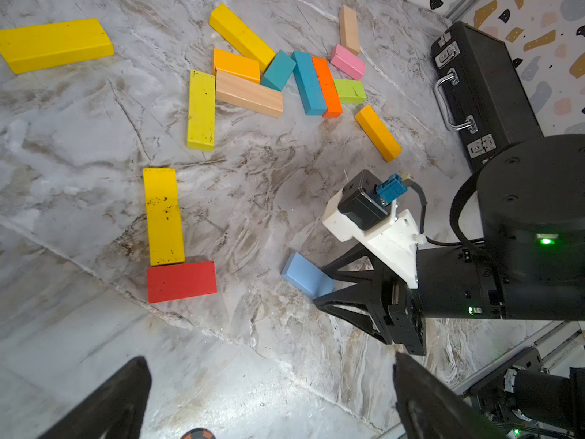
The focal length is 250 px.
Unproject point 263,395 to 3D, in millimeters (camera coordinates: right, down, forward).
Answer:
(-30, 165, 238)

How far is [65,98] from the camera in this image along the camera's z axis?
22.4 cm

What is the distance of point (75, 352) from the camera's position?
0.178 m

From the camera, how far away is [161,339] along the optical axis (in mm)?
209

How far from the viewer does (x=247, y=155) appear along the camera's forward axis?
11.99 inches

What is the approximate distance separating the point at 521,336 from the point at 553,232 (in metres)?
0.492

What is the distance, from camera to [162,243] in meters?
0.217

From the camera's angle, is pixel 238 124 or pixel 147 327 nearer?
pixel 147 327

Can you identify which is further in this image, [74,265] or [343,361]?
[343,361]

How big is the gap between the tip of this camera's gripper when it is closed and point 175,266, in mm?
160

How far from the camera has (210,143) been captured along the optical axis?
26.9cm

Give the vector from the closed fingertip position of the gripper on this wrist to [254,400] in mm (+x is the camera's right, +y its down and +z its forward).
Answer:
(-29, 113, 140)

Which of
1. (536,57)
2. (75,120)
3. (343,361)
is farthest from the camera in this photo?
(536,57)

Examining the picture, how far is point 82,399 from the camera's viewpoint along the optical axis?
17.3 centimetres

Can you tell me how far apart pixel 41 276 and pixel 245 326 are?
0.180 m

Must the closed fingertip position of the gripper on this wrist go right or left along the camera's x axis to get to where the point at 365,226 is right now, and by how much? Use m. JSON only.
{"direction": "right", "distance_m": 0.064}

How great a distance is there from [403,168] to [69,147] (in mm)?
464

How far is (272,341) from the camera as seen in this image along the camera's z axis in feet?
0.842

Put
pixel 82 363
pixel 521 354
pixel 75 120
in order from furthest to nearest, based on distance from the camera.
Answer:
pixel 521 354 → pixel 75 120 → pixel 82 363

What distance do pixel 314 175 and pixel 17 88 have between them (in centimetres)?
31.9

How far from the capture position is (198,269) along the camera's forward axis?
0.741ft

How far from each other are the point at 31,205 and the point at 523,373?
2.142 ft

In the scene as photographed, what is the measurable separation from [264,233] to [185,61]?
22.2cm

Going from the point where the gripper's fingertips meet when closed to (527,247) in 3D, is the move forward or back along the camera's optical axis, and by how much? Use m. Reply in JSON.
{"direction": "forward", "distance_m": 0.051}

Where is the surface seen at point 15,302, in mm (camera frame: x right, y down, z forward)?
(-215, 60, 169)

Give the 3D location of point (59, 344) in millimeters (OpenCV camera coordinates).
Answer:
(-185, 93, 175)

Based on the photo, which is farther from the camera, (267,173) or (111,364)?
(267,173)
